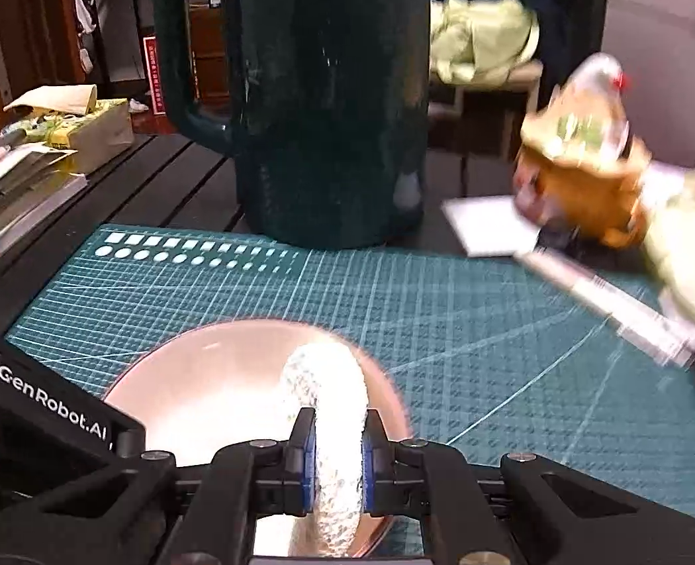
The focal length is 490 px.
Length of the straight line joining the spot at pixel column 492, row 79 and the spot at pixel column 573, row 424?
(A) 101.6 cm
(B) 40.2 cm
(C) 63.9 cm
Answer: A
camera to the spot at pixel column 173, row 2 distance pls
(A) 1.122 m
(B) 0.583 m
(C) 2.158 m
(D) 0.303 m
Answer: D
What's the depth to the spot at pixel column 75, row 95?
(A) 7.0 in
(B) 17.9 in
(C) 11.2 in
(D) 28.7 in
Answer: B
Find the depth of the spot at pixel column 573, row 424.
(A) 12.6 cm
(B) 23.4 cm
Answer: B
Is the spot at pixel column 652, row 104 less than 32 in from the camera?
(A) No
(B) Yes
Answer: A
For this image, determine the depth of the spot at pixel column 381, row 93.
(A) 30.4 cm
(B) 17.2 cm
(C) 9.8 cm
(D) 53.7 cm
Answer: A
